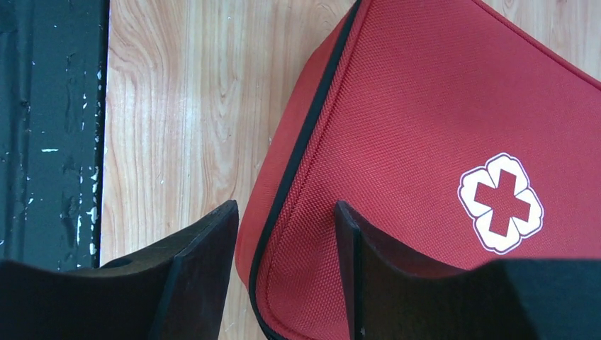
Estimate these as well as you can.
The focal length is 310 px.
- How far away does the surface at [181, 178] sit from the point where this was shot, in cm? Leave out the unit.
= 22.4
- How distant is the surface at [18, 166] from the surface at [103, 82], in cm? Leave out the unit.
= 7.5
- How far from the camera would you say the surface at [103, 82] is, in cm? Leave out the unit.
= 21.2
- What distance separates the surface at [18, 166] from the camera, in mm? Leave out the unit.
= 195
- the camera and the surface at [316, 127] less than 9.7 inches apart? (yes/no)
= Yes.
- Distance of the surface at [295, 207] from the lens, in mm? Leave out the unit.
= 143
